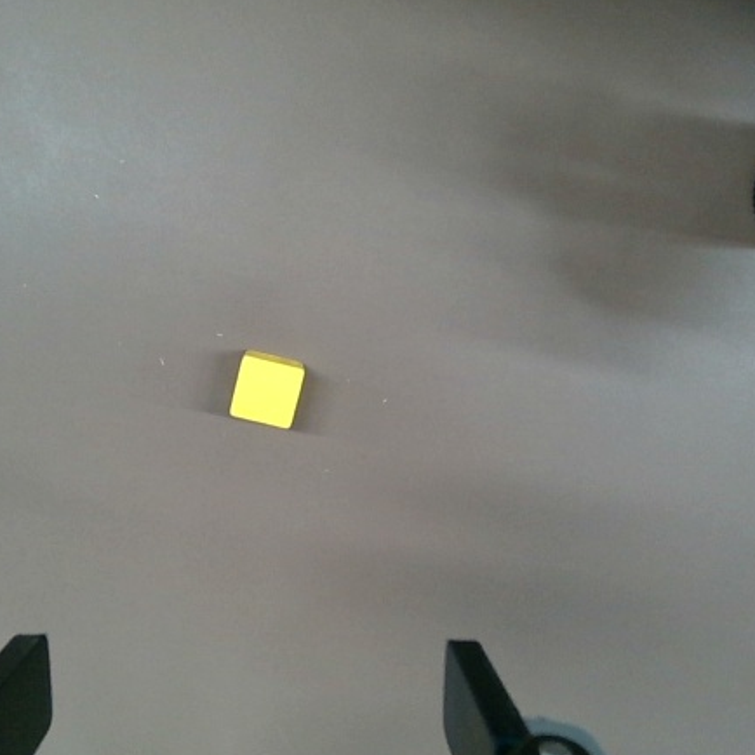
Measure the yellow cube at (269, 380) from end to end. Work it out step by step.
Actual size ≈ 5.2 cm
Endpoints: (259, 421), (275, 357)
Size in the image = sqrt((275 - 259)^2 + (421 - 357)^2) = 66 px
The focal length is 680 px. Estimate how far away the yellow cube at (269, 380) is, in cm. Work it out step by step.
Depth = focal length * actual size / size in the image = 680 * 5.2 / 66 = 53.6 cm
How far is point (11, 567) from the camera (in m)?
0.609
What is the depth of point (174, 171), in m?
0.546
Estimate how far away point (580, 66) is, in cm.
53.3
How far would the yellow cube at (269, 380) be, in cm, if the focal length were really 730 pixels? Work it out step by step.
Depth = focal length * actual size / size in the image = 730 * 5.2 / 66 = 57.5 cm
